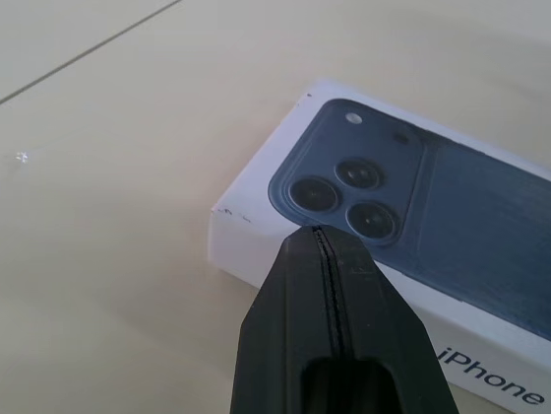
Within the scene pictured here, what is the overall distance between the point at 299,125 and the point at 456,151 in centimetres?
5.9

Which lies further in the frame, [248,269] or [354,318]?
[248,269]

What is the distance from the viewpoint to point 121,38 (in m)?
0.217

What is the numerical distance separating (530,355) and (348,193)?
6.3 cm

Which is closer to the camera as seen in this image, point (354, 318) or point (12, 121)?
point (354, 318)

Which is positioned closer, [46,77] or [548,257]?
[548,257]

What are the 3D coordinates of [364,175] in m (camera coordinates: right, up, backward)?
(0.029, 0.010, -0.126)

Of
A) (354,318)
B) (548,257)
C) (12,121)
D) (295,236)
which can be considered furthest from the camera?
(12,121)

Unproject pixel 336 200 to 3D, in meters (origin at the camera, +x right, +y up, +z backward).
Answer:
(0.018, 0.002, -0.116)

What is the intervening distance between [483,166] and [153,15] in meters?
0.207

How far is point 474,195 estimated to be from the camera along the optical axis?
0.420 feet

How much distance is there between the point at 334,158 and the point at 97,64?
14.4cm

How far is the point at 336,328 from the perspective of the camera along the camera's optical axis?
0.060 meters

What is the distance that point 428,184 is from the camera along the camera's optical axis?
0.127 metres

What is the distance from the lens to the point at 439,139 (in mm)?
145

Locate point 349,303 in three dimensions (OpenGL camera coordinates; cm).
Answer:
(1.2, -1.6, -6.4)

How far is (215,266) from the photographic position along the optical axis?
0.131 metres

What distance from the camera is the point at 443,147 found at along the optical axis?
0.468 feet

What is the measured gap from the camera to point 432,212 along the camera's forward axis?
0.119 m

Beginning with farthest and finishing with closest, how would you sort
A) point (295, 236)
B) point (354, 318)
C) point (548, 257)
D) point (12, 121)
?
point (12, 121), point (548, 257), point (295, 236), point (354, 318)

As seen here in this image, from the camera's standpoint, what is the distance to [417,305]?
0.097 meters

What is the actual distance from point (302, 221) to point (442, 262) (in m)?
0.040
